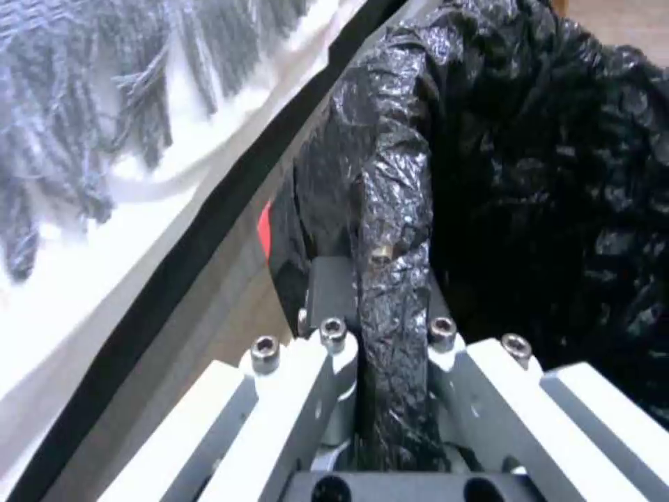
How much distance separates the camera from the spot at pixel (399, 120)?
11.4 cm
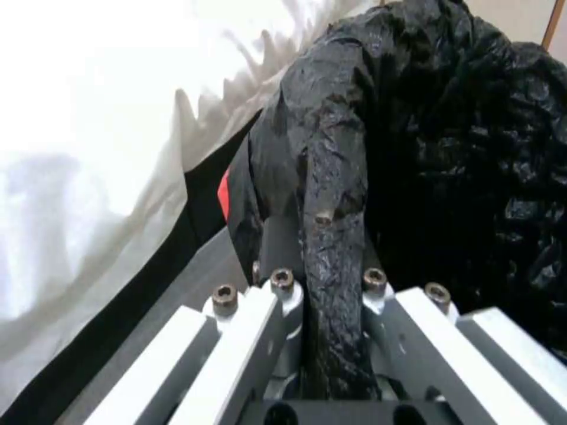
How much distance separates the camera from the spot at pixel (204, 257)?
47.1 cm
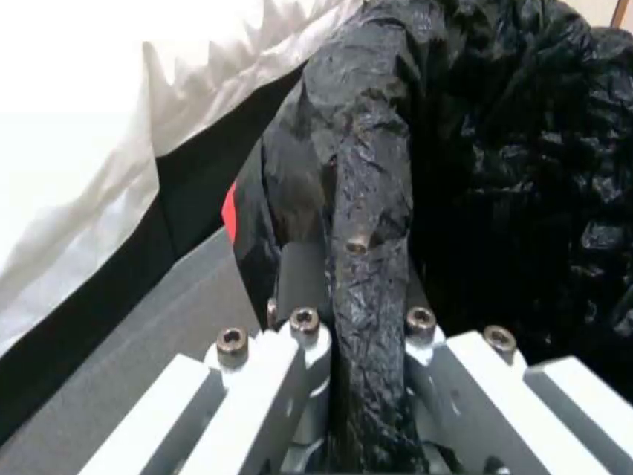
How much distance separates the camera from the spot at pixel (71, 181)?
24.8 cm
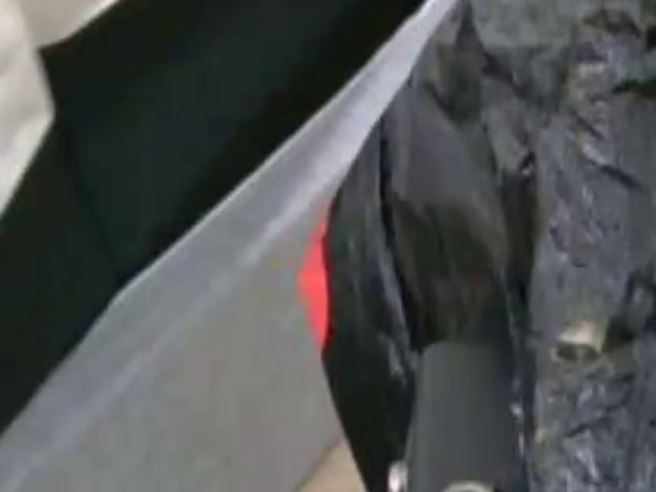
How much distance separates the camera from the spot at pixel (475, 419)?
10.5 cm
